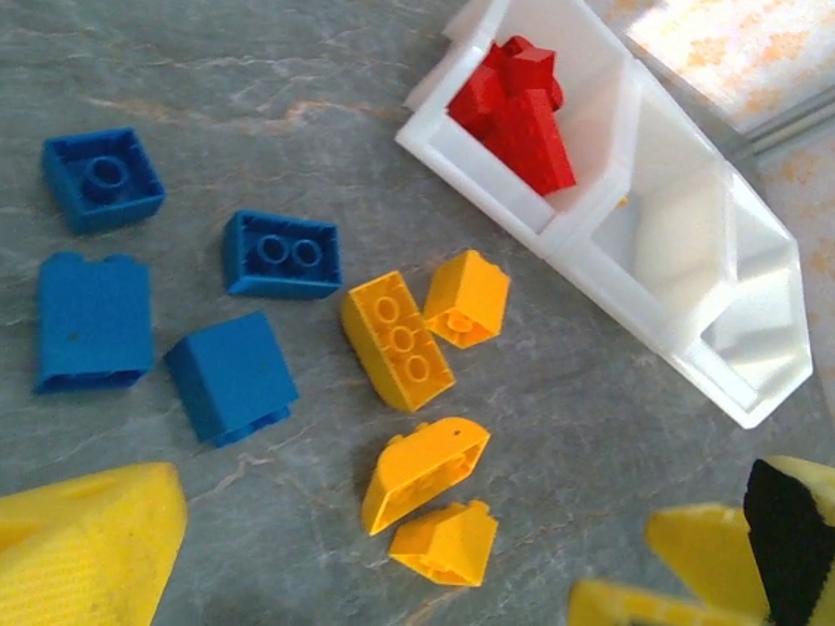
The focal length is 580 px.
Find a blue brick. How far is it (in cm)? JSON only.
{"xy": [104, 183], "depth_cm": 22.6}
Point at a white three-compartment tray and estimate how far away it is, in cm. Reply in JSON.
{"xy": [689, 261], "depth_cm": 42.8}
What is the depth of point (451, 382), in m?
0.287
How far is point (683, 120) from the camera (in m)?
0.453
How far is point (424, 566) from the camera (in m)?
0.263
